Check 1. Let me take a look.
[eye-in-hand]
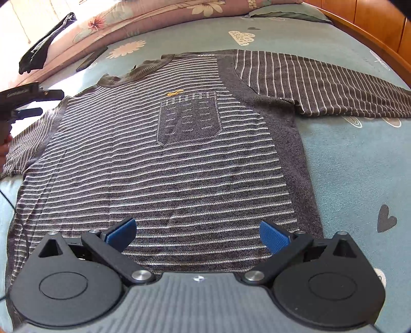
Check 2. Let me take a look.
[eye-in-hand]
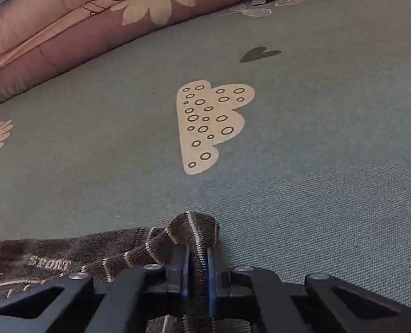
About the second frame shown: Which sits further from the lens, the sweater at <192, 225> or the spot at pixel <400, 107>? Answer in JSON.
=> {"result": "spot at pixel <400, 107>"}
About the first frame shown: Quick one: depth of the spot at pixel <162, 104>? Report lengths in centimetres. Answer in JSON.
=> {"result_cm": 30.1}
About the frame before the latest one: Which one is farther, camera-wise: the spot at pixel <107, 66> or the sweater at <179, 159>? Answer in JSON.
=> {"result": "spot at pixel <107, 66>"}
